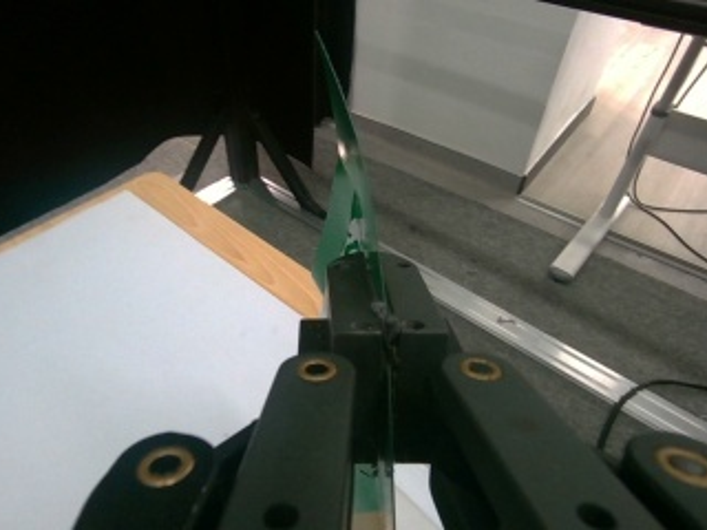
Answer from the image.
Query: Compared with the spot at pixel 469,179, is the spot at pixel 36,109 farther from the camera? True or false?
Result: false
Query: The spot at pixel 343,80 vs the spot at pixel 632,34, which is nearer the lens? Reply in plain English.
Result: The spot at pixel 343,80 and the spot at pixel 632,34 differ in depth, and the closer of them is the spot at pixel 343,80.
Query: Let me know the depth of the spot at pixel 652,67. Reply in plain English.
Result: The image puts the spot at pixel 652,67 at a depth of 2.51 meters.
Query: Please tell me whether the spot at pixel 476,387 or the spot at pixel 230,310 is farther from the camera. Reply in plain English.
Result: Given the spot at pixel 476,387 and the spot at pixel 230,310, the farther one from the lens is the spot at pixel 230,310.
